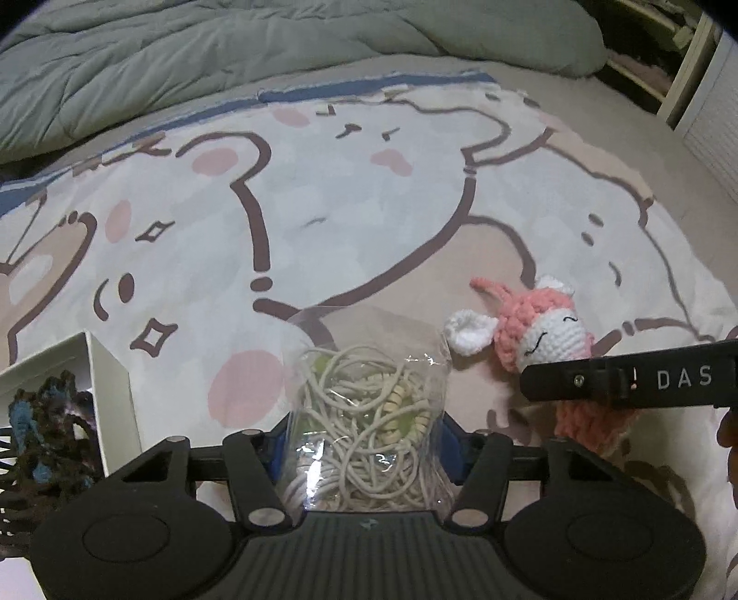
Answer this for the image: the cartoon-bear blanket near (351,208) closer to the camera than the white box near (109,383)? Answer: No
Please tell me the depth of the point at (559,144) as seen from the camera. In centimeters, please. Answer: About 34.3 centimeters.
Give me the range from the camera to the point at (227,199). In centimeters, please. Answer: Approximately 25.0 centimeters.
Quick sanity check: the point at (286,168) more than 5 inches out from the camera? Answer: Yes
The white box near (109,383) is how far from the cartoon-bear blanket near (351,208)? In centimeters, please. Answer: About 21.0 centimeters, straight-line.
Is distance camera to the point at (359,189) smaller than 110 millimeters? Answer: No
